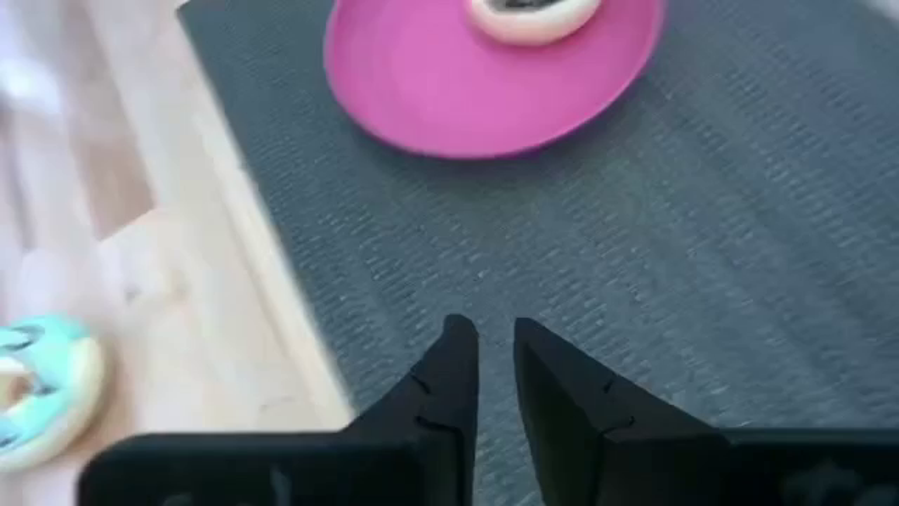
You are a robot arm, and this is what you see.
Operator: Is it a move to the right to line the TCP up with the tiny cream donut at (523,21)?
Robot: Yes.
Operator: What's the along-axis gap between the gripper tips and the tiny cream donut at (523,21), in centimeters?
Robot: 18.9 cm.
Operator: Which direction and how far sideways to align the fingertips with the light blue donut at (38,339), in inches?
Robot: Left 9.3 in.
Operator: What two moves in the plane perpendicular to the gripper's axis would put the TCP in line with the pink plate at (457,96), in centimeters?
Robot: Left 0.8 cm, then up 4.9 cm.
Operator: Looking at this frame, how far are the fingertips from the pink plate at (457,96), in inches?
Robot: 7.9 in.
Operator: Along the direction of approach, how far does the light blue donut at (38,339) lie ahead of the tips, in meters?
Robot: 0.119 m.
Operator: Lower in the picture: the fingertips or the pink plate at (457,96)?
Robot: The fingertips.
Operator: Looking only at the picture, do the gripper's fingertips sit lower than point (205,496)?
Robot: No.
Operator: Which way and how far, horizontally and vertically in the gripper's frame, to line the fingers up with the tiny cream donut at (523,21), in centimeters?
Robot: Right 2.9 cm, then up 8.9 cm.
